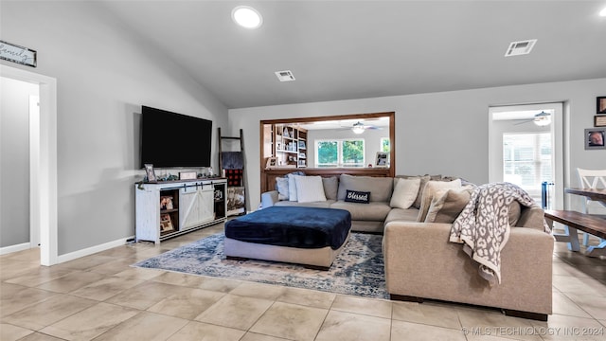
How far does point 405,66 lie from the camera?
4.27 metres

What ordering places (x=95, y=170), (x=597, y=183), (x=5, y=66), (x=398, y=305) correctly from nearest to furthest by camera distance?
(x=398, y=305)
(x=5, y=66)
(x=95, y=170)
(x=597, y=183)

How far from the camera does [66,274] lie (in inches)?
111

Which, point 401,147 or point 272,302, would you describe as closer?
point 272,302

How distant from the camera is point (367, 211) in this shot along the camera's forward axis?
14.0ft

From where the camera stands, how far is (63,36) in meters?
3.20

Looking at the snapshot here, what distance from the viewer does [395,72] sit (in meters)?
4.44

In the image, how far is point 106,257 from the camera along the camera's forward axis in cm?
334

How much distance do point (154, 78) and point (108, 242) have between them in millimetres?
2454

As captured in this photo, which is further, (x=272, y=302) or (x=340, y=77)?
(x=340, y=77)

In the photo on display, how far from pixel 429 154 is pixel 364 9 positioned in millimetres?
2711

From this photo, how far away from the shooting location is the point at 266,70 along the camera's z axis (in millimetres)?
4684

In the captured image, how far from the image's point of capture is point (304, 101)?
5.62 meters

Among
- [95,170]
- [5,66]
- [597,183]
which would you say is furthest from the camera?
[597,183]

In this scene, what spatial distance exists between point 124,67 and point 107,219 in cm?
205

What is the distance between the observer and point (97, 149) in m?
3.56

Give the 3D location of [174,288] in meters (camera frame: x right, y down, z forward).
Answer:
(-1.10, 1.02, 2.45)

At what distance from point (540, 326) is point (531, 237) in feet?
1.86

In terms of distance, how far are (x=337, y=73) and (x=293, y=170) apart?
2.10 meters

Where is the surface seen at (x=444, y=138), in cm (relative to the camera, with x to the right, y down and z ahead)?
(242, -54, 486)

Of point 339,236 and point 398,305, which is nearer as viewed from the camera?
point 398,305

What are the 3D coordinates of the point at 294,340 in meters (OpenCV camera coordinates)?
(-0.05, 1.02, 1.70)

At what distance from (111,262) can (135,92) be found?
2342 millimetres
